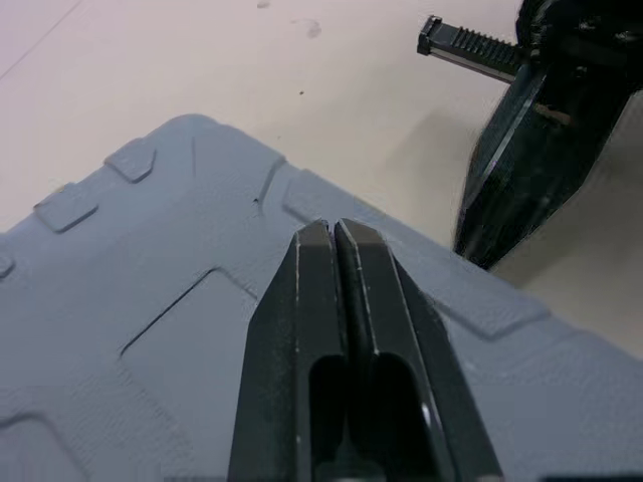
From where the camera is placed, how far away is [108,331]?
101 mm

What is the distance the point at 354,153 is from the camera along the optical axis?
0.538 feet

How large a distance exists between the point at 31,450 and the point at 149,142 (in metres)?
0.094

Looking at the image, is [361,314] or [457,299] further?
[457,299]

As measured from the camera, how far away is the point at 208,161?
4.96 inches

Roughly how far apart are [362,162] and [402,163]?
0.052 ft

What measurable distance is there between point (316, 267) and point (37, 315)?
8.5 cm

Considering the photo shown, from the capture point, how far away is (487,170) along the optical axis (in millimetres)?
110

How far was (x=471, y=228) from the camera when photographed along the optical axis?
0.354ft

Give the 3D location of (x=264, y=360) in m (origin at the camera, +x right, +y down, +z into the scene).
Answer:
(-0.009, 0.018, 0.060)

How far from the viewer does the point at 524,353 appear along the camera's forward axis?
8.5 cm

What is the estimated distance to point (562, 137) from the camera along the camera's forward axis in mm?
114

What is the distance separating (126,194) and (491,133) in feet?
0.389

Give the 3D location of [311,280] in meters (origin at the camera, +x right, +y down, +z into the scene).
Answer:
(-0.002, 0.007, 0.068)

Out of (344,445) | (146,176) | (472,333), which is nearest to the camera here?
(344,445)

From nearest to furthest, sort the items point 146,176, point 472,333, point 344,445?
point 344,445
point 472,333
point 146,176

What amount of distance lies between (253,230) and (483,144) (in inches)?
2.97

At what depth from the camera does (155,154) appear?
132mm

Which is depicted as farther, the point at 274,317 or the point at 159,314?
the point at 159,314

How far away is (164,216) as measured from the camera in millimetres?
121

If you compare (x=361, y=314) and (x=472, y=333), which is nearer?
(x=361, y=314)

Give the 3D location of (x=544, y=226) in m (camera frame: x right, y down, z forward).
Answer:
(0.072, -0.005, 0.126)

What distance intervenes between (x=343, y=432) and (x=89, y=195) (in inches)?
4.47
